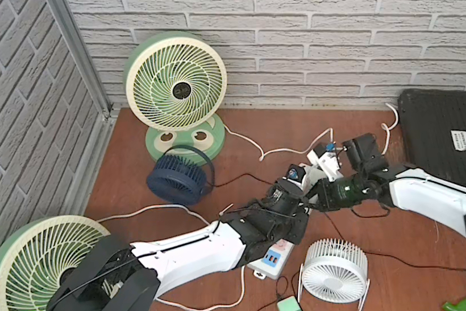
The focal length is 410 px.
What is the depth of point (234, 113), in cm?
122.6
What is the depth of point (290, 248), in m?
0.924
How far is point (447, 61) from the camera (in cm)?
114.1
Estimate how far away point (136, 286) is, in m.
0.448
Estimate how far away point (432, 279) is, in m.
0.909
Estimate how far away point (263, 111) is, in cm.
123.8
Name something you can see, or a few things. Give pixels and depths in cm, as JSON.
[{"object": "green usb charger", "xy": [290, 305], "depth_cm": 85.0}, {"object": "small white desk fan", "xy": [335, 270], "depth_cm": 78.7}, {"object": "small navy blue fan", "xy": [172, 179], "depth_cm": 92.2}, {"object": "white fan cable", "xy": [128, 211], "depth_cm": 101.0}, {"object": "black tool case", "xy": [465, 133], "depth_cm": 107.7}, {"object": "black usb cable", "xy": [277, 302], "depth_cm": 84.9}]
